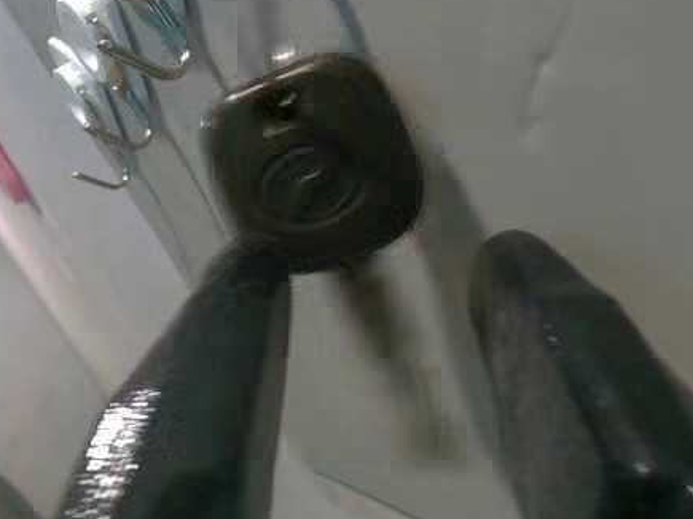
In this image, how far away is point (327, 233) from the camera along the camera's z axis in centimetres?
10.9

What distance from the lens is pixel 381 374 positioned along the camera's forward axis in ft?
0.559

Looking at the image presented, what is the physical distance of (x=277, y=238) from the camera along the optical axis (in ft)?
0.356

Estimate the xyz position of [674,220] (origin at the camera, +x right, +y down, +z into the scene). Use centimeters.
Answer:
(4.0, -0.5, 7.9)

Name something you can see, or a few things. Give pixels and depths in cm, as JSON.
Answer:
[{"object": "black key", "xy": [313, 163], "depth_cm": 10.6}]

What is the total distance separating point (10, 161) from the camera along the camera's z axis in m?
0.631

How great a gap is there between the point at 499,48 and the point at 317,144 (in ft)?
0.110

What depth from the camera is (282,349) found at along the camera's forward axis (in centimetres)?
8.6

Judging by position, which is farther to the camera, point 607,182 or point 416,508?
point 416,508

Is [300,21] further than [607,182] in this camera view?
Yes

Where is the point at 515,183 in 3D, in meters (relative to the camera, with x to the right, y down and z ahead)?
(0.025, -0.011, 0.096)

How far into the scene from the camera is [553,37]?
0.256 feet

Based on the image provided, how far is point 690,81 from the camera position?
0.069 m

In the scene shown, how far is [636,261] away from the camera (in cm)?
8.6

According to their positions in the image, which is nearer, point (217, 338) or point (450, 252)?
point (217, 338)

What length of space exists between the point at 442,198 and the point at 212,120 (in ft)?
0.133

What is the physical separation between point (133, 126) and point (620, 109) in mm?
191
